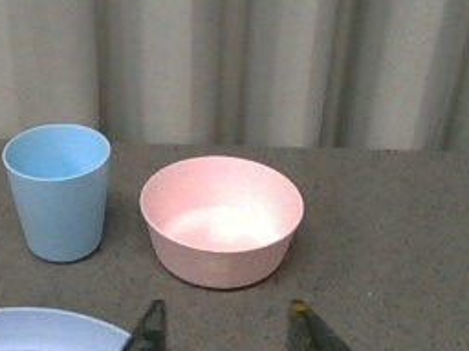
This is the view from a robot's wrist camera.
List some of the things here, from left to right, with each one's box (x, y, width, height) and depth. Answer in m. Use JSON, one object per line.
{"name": "blue cup", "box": [2, 124, 108, 139], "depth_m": 0.575}
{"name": "pink bowl", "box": [141, 155, 163, 134], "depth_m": 0.589}

